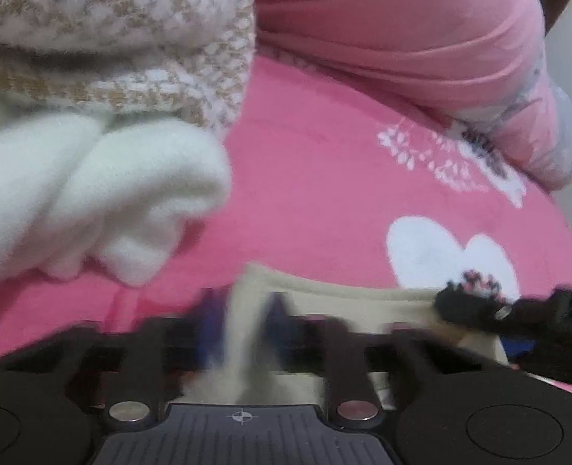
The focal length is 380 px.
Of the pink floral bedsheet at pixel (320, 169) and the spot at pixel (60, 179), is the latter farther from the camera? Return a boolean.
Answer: false
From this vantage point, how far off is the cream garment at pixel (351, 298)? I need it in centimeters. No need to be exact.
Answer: 17 centimeters
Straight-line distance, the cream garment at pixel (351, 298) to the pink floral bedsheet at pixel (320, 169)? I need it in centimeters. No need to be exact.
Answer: 11 centimeters
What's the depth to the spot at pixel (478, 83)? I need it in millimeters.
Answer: 401 millimeters
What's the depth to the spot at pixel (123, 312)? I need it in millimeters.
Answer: 135 millimeters
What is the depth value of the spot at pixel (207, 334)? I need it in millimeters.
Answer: 97 millimeters
